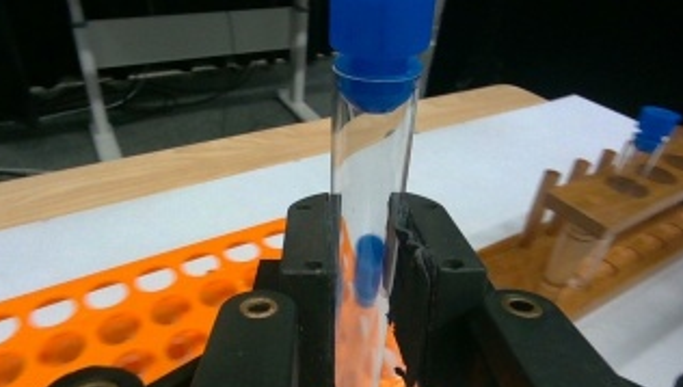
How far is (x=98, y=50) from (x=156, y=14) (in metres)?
0.391

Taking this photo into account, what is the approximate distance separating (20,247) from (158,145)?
1422 millimetres

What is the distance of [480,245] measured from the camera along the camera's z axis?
1.125 feet

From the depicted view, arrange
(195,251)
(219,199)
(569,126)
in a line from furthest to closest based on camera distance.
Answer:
(569,126), (219,199), (195,251)

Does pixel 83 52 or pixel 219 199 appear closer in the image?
pixel 219 199

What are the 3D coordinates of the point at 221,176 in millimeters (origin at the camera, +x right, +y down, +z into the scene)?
(-108, -15, 419)

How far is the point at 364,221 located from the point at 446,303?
19 mm

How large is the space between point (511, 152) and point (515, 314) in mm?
424

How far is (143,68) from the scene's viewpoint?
6.695ft

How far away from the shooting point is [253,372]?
57 millimetres

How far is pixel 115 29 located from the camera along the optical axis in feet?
4.920

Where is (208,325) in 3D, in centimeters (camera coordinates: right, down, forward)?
(-5.8, 5.7, 19.9)

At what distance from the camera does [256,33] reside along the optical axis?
5.726 feet

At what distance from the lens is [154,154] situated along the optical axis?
0.437 metres

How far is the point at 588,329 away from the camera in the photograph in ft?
0.938

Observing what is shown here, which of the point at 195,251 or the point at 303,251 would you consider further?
the point at 195,251

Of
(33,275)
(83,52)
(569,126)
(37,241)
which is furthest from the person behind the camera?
(83,52)

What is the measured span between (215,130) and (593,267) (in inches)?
63.95

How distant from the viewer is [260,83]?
2.159 m

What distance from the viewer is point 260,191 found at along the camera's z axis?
1.210 feet

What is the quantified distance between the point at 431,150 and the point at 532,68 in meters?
0.940

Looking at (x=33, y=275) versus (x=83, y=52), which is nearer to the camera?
(x=33, y=275)

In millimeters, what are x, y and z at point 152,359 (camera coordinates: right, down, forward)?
(-77, 67, 182)
